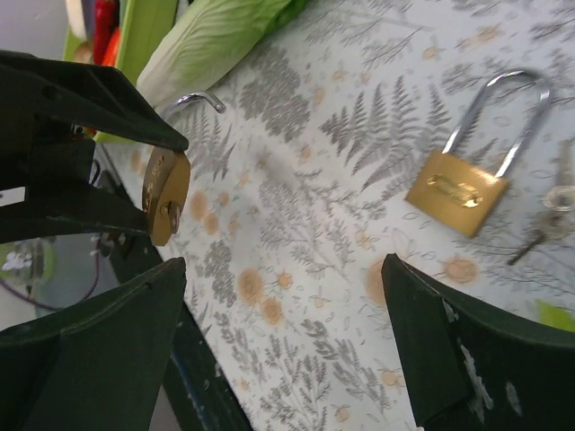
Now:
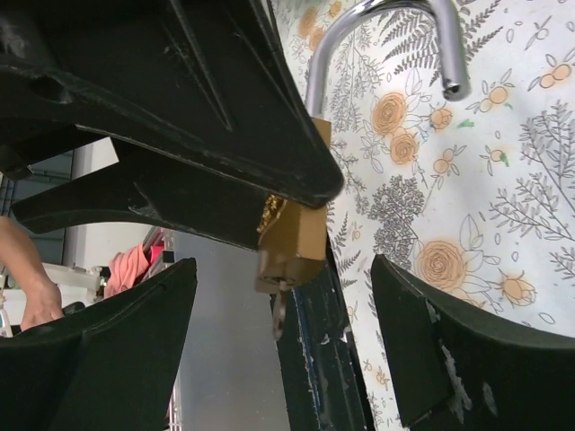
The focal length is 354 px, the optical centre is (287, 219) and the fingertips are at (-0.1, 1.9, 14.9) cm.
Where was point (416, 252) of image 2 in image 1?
[236, 285]
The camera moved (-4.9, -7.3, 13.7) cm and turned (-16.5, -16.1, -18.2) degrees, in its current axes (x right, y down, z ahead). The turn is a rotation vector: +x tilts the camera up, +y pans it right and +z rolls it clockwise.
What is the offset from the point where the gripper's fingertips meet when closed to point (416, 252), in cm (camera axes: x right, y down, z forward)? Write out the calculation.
Match in image 1: (236, 285)
Lens distortion: small
Corrected for the turn = (236, 285) rotated by (16.5, 16.1, 18.2) degrees = (333, 180)
Disparity in x = 333 - 416 = -83 px
Pixels from centre = 333 - 287 = 46 px
Depth = (focal length * move right - pixels from centre * move ahead) / disparity = (354 * (-4.9) - 46 * 13.7) / (-83) = (-1734.6 - 630.2) / (-83) = -2364.8 / (-83) = 28.5 cm
Right of the camera = (x - centre x) * depth / focal length = (416 - 287) * 28.5 / 354 = 10.4 cm
Down from the camera = (y - centre y) * depth / focal length = (252 - 219) * 28.5 / 354 = 2.7 cm
From the fingertips = (right, down, depth) - fingertips = (10.4, 2.7, 28.5) - (-0.1, 1.9, 14.9) = (10.5, 0.8, 13.6) cm
Between the fingers? no
